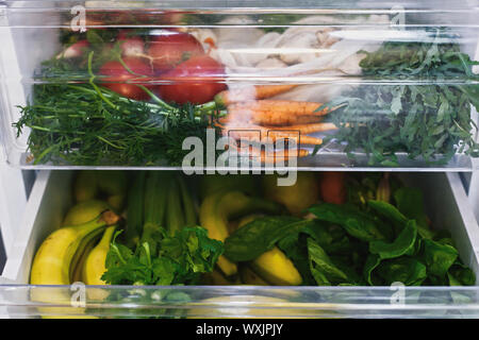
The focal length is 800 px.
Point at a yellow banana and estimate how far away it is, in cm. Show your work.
Position in the image: (62, 262)
Edges: (39, 308), (106, 210)
Apparent span = √((106 - 39)² + (308 - 210)²) = 119 px
Physical span ≈ 12.9 cm
Distance = focal length × physical span / apparent span = 800 × 12.9 / 119 = 86.7 cm
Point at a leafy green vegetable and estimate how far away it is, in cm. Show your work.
Position in the image: (167, 261)
Edges: (103, 274), (223, 248)
Apparent span = √((223 - 103)² + (274 - 248)²) = 123 px
Physical span ≈ 12.7 cm
Distance = focal length × physical span / apparent span = 800 × 12.7 / 123 = 82.6 cm
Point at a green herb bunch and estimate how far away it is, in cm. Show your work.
Position in the image: (359, 240)
Edges: (229, 236), (452, 244)
Apparent span = √((452 - 229)² + (244 - 236)²) = 223 px
Physical span ≈ 24.8 cm
Distance = focal length × physical span / apparent span = 800 × 24.8 / 223 = 89.0 cm
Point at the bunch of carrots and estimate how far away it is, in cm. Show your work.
Position in the image: (271, 119)
Edges: (215, 101), (335, 129)
Apparent span = √((335 - 215)² + (129 - 101)²) = 123 px
Physical span ≈ 12.5 cm
Distance = focal length × physical span / apparent span = 800 × 12.5 / 123 = 81.3 cm
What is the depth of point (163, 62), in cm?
80.9
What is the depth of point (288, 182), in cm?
97.8
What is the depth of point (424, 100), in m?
0.791
